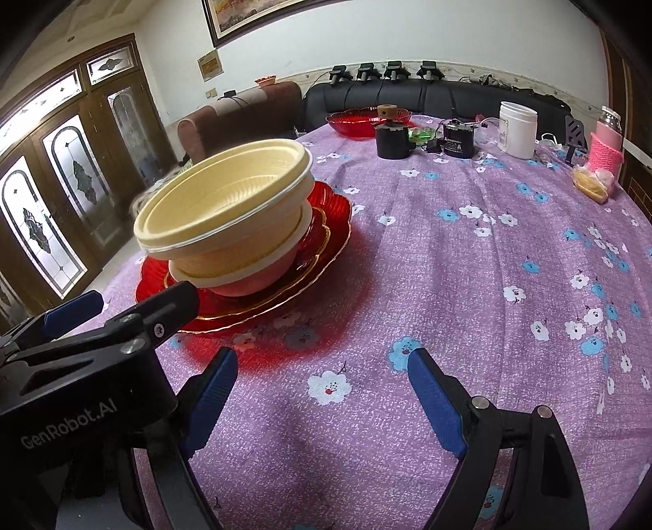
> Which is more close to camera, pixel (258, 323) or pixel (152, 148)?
pixel (258, 323)
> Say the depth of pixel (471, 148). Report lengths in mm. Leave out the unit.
331
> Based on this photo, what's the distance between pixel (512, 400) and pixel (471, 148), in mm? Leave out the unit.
402
